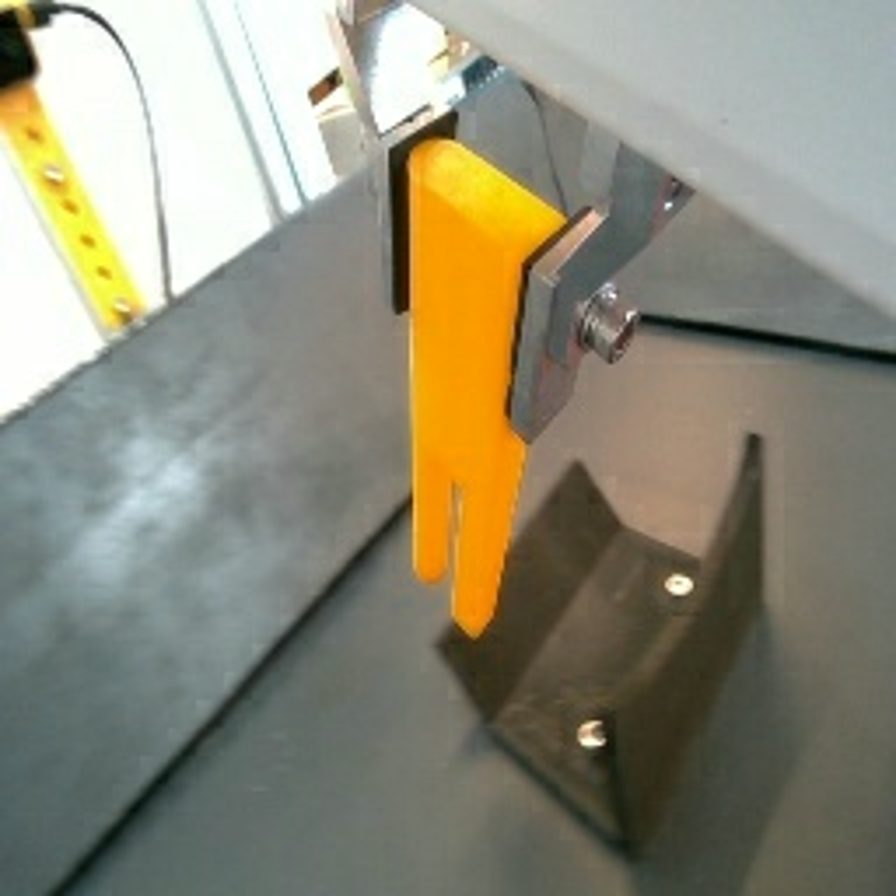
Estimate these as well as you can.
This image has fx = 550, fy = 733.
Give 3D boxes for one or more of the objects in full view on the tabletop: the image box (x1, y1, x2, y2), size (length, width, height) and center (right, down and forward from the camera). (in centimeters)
black metal channel bracket: [438, 434, 763, 850]; [11.9, 10.4, 6.7]; [7.0, 5.4, 25.8] cm

